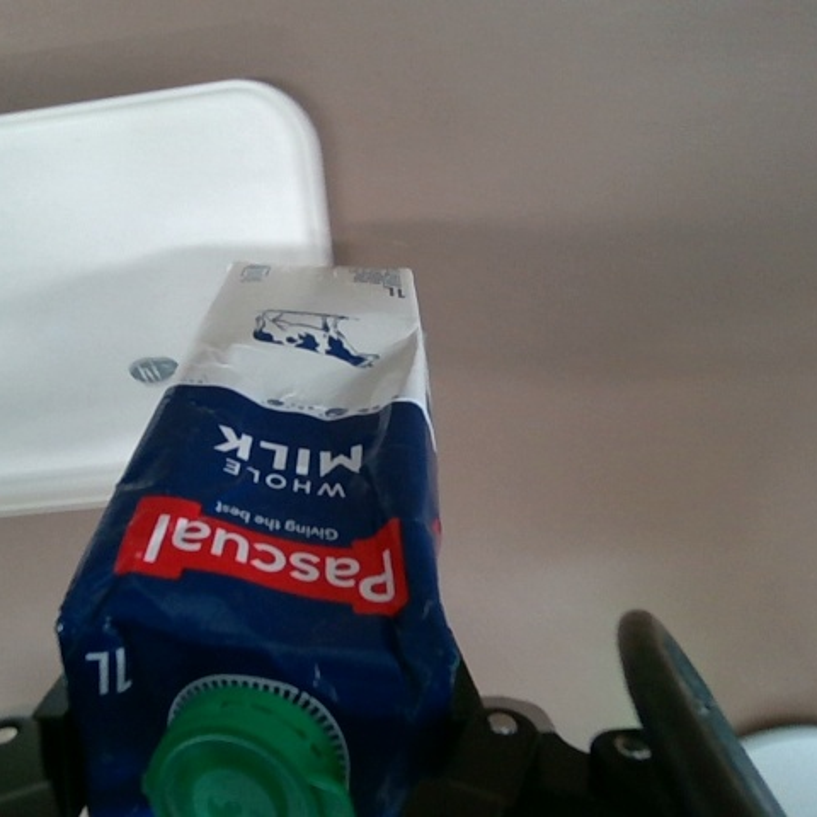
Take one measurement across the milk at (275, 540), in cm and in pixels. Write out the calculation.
Real size ~ 6.5 cm
Opposite edges: (92, 540), (438, 540)
Apparent size = 438 - 92 = 346 px
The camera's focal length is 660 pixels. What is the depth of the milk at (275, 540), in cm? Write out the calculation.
Depth = focal length * real size / apparent size = 660 * 6.5 / 346 = 12.4 cm
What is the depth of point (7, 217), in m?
0.315
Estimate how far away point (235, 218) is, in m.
0.317
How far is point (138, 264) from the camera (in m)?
0.328
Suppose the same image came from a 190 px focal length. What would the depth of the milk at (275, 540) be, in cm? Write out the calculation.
Depth = focal length * real size / apparent size = 190 * 6.5 / 346 = 3.6 cm
